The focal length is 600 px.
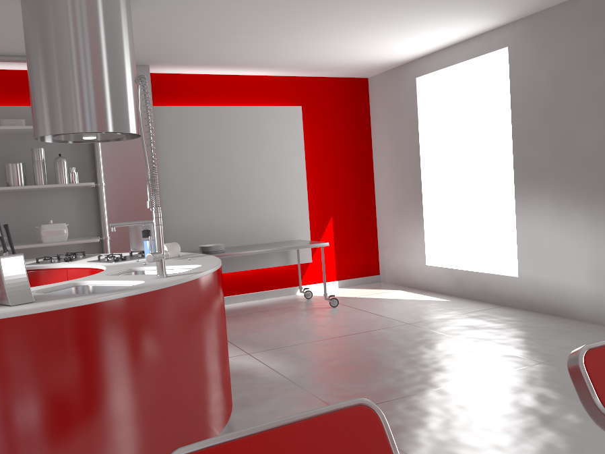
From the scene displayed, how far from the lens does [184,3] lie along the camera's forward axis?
4.23 metres

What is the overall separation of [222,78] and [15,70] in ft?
6.90

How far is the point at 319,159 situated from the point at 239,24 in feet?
8.78

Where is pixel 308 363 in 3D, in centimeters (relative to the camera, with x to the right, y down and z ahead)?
(5, 97, 425)

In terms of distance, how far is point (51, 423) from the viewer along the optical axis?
6.90 ft

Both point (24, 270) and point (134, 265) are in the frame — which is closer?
point (24, 270)

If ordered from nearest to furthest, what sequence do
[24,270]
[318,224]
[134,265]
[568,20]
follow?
1. [24,270]
2. [134,265]
3. [568,20]
4. [318,224]

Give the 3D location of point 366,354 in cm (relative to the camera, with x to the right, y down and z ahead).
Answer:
(47, 94, 438)

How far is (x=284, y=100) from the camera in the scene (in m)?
7.09

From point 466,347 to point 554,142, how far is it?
1942 millimetres

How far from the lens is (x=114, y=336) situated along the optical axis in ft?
7.42

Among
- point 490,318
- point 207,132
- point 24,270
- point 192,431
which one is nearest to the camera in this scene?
point 24,270

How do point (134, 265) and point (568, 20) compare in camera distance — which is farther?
point (568, 20)

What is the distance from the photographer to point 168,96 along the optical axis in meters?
6.51

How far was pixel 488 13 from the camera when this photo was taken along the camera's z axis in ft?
16.4

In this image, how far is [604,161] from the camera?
460cm

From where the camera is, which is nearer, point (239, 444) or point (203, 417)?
point (239, 444)

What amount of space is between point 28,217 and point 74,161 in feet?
2.24

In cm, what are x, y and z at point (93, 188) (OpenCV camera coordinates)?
(-206, -38, 593)

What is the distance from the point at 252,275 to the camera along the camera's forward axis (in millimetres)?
6969

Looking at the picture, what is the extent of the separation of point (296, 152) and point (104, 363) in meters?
4.85

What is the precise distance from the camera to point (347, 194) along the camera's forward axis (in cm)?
747

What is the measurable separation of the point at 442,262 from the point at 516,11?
9.50 ft
